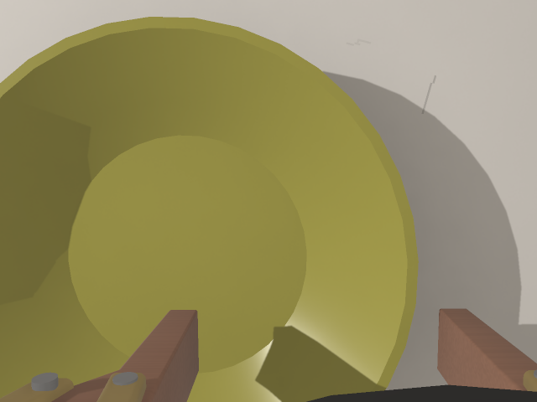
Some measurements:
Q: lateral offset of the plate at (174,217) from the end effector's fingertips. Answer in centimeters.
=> Left by 4.5 cm
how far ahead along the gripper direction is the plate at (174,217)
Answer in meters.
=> 0.021 m
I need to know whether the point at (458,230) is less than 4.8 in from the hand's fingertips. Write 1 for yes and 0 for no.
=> 1
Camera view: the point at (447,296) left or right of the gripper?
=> Right
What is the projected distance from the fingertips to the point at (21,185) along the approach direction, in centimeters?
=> 1.5 cm
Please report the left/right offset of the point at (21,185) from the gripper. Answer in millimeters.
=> Left by 91 mm
